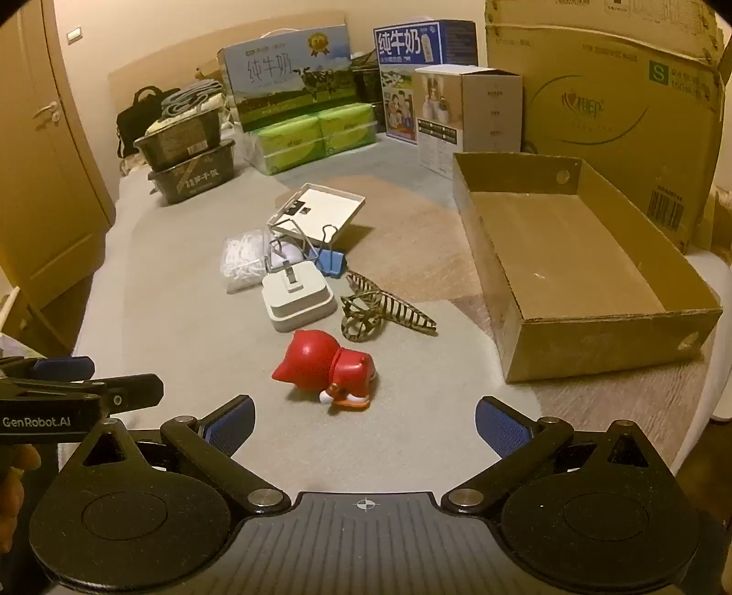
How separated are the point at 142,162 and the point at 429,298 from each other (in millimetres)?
1375

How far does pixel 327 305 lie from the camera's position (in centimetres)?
31.6

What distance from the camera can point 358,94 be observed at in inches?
26.93

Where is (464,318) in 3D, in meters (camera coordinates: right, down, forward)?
(0.089, 0.002, 0.299)

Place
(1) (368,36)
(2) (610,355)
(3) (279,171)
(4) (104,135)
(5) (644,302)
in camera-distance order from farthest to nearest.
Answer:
(1) (368,36), (4) (104,135), (3) (279,171), (5) (644,302), (2) (610,355)

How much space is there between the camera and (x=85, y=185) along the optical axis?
1225 mm

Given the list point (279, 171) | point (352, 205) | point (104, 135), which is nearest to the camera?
point (352, 205)

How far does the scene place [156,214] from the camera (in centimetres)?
61.4

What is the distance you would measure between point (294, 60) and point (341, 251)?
0.50m

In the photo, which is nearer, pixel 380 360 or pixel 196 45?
pixel 380 360

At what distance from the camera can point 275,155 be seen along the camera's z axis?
61.2 centimetres

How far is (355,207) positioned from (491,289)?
19.8cm

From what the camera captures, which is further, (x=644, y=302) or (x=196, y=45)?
(x=196, y=45)

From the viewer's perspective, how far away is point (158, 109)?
1.12 m

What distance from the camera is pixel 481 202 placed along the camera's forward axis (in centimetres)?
44.5

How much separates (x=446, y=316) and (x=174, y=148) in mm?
637

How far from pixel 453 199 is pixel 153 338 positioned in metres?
0.43

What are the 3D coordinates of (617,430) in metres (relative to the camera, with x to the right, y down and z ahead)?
(0.069, 0.031, 0.071)

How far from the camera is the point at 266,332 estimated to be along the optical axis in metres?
0.32

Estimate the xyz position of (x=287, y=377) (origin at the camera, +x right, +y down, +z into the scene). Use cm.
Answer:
(-5.7, 4.4, 24.4)

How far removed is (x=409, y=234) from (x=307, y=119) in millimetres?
395

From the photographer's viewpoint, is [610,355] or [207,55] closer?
[610,355]

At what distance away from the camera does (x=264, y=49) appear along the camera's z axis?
51.2cm
